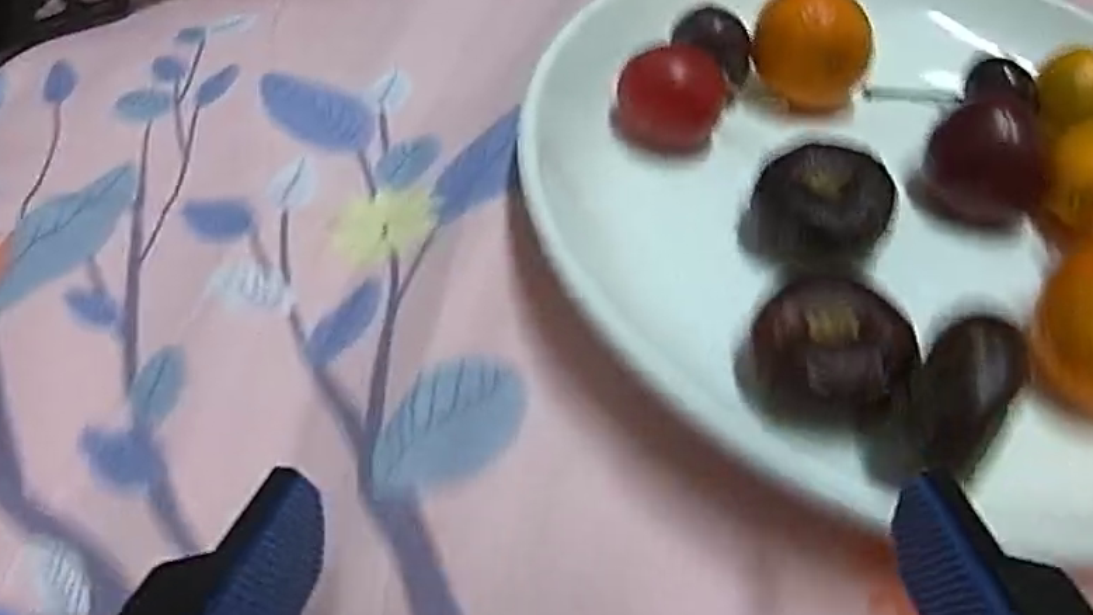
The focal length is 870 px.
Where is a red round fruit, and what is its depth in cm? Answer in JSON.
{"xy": [671, 98], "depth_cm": 24.4}
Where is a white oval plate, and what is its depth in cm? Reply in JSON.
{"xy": [640, 237], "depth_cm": 23.2}
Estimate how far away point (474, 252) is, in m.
0.23
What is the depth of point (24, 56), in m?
0.30
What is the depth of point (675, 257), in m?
0.23
